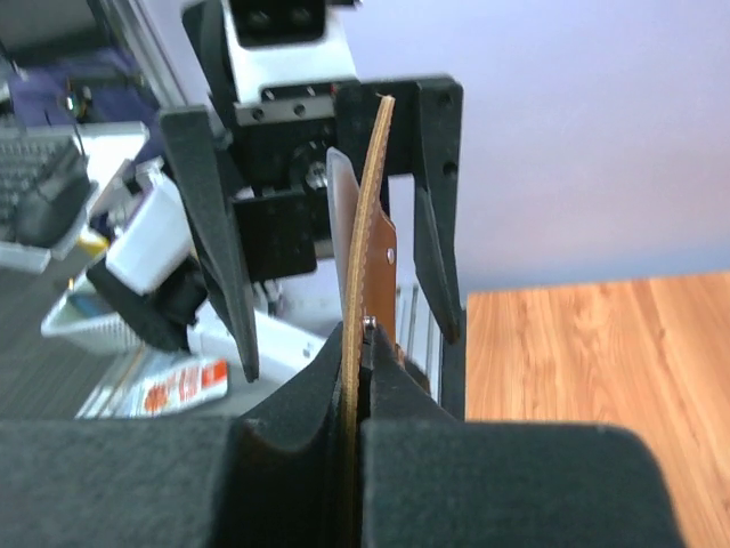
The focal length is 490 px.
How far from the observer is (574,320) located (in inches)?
27.08

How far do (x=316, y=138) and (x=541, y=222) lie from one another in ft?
1.799

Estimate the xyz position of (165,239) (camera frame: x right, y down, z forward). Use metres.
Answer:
(-0.175, -0.031, 0.438)

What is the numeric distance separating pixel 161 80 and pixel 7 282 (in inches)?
131.18

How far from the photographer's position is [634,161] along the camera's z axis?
0.636 m

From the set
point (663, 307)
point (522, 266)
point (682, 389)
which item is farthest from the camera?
point (522, 266)

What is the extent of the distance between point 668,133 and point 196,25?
22.84 inches

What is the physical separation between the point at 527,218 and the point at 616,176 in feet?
0.429

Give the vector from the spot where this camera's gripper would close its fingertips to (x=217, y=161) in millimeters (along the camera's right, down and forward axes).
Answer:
(-65, -68, 70)

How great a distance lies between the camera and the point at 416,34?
1.913 feet

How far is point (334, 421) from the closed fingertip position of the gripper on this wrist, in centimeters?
7.1

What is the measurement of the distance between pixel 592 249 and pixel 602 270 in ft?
0.147

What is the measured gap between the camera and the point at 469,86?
0.610 meters

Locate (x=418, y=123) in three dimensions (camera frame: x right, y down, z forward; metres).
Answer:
(0.025, -0.071, 0.231)

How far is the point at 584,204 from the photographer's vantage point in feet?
2.254

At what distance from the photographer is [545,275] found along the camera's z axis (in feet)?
2.534

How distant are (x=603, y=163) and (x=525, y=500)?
70.8cm

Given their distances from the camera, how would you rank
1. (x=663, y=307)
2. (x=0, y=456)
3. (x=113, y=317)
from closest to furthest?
(x=0, y=456)
(x=663, y=307)
(x=113, y=317)

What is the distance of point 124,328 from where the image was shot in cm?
84.3

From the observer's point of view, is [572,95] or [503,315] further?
[503,315]

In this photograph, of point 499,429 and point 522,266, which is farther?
point 522,266

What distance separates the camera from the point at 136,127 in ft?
1.942

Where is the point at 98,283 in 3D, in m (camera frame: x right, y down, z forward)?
(-0.264, 0.010, 0.496)

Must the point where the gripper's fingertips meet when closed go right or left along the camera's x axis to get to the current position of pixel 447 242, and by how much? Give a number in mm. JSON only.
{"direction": "right", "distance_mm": 39}

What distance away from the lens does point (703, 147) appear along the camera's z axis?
0.610m

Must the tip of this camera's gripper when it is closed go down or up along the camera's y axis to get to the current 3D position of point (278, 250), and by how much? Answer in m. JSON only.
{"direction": "up", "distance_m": 0.031}

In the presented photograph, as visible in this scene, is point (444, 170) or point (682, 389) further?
point (682, 389)
